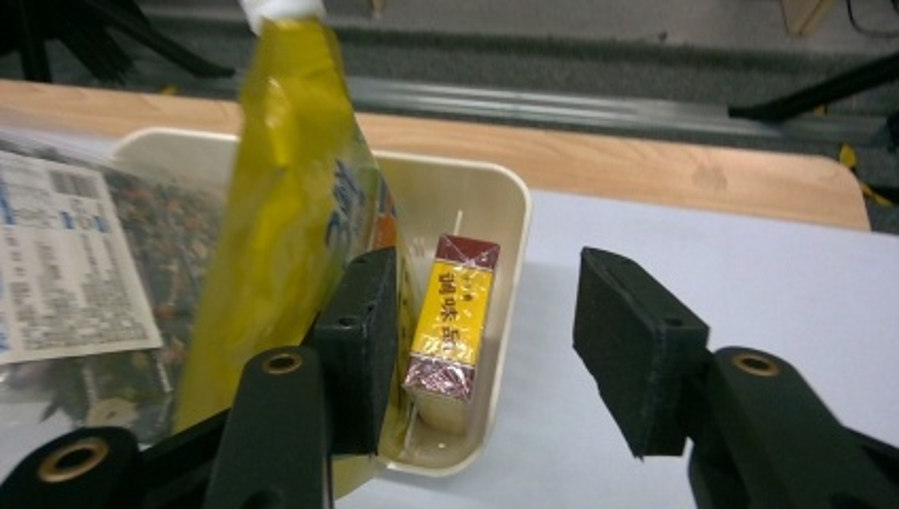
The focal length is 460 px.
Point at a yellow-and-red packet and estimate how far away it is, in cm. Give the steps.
Location: (461, 285)
Edge pixels: (419, 325), (479, 338)
Span in the image = sqrt((479 - 419)^2 + (338 - 325)^2) = 61 px
Real span: about 2.1 cm
Distance from the camera = focal length * real span / span in the image = 460 * 2.1 / 61 = 15.8 cm
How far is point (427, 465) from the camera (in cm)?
22.4
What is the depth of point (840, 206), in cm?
32.2
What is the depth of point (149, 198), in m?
0.233
